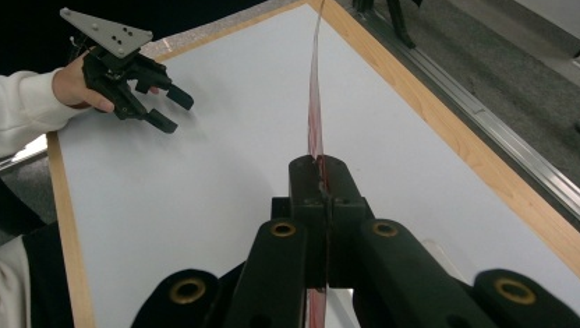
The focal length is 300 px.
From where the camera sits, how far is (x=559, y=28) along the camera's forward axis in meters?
1.343

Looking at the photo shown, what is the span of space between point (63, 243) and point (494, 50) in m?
1.681

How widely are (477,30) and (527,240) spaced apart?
4.677 ft

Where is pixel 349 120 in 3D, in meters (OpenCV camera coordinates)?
(0.089, -0.065, 0.457)

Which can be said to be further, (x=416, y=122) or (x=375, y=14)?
(x=375, y=14)

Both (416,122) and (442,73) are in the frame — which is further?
(442,73)

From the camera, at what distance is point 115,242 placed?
0.391 metres

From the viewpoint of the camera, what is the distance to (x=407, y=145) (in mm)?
433

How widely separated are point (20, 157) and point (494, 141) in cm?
189.4

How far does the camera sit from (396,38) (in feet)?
4.671

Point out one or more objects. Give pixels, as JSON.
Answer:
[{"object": "packet", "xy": [315, 113]}]

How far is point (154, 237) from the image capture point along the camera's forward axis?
1.281ft

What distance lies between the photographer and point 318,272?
81 mm

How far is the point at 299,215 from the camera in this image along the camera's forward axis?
0.081 meters

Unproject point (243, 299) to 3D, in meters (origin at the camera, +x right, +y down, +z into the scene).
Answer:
(-0.008, 0.023, 0.052)

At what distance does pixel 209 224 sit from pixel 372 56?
39.4cm

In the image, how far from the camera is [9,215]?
0.567 metres

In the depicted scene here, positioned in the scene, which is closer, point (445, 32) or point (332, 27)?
point (332, 27)
